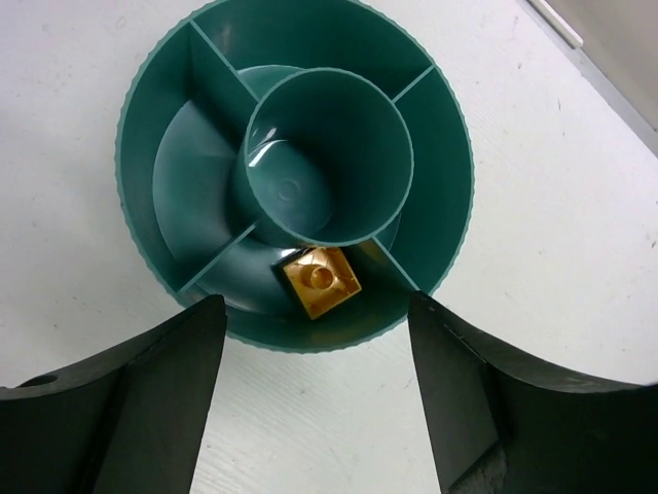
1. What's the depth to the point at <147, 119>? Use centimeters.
17.4
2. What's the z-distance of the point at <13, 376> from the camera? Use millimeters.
217
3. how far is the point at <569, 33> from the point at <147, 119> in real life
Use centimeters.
33.8
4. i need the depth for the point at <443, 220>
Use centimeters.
19.5
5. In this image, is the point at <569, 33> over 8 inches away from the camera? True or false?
True.
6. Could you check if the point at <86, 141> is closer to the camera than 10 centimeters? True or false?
False.
